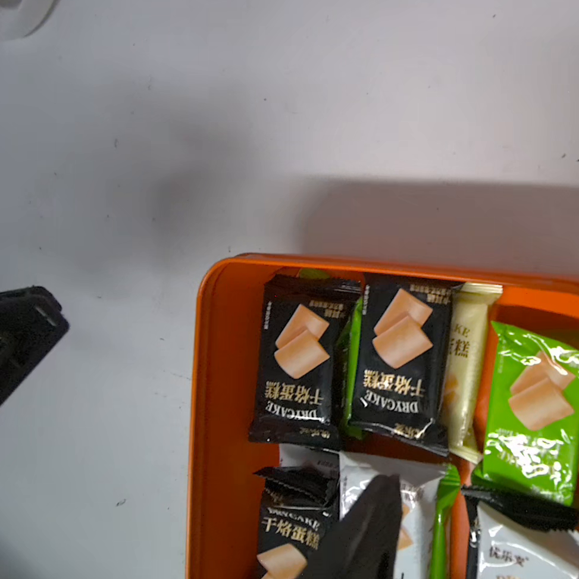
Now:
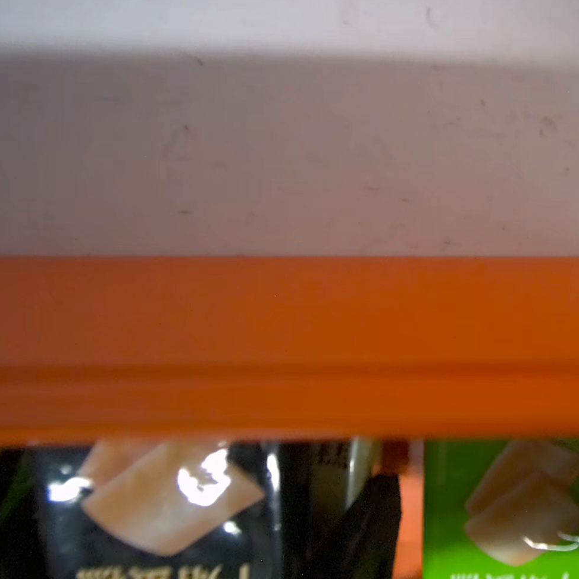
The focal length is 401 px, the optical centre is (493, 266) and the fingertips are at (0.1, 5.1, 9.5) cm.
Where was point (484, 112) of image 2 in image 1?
[558, 209]
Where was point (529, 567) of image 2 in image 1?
[540, 433]
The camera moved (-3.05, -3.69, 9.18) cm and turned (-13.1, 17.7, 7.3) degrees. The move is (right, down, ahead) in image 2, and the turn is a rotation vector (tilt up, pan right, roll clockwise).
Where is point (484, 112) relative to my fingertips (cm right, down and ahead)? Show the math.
In image 1: (558, 209)
Lens distortion: small
Without the rotation = (558, 209) rotated by (13.1, -17.7, -7.3) degrees = (419, 110)
Shift in x = 419 - 484 = -65 px
Pixels from centre = 419 - 493 = -74 px
Depth = (focal length * move right - pixels from centre * move ahead) / shift = (401 * (-3.05) - (-74) * 9.18) / (-65) = (-1223.05 - (-679.32)) / (-65) = -543.73 / (-65) = 8.4 cm
Right of the camera ~ -0.2 cm
Down from the camera ~ -3.0 cm
Offset = (right, down, depth) - fingertips = (-0.2, -3.0, 8.4) - (0.1, 5.1, 9.5) = (-0.3, -8.1, -1.1) cm
Between the fingers? no
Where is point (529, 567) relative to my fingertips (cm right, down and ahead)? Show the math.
In image 1: (540, 433)
Lens distortion: small
Without the rotation = (540, 433) rotated by (13.1, -17.7, -7.3) degrees = (430, 334)
Shift in y = 334 - 567 = -233 px
Pixels from centre = 334 - 266 = 68 px
Depth = (focal length * move down - pixels from centre * move ahead) / shift = (401 * (-3.69) - 68 * 9.18) / (-233) = (-1479.69 - 624.24) / (-233) = -2103.93 / (-233) = 9.0 cm
Right of the camera ~ 0.8 cm
Down from the camera ~ 6.3 cm
Offset = (right, down, depth) - fingertips = (0.8, 6.3, 9.0) - (0.1, 5.1, 9.5) = (0.7, 1.2, -0.5) cm
Between the fingers? yes
